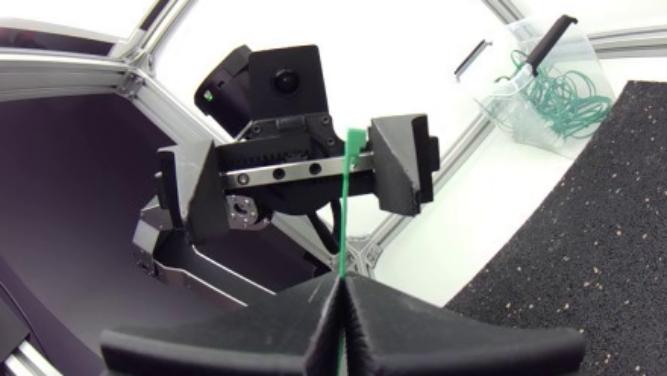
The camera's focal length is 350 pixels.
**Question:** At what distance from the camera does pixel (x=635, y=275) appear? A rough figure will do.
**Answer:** 0.23 meters

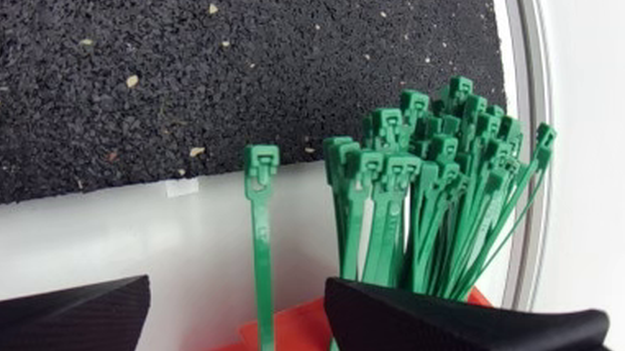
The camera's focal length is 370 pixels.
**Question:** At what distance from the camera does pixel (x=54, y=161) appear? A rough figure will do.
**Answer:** 0.11 meters

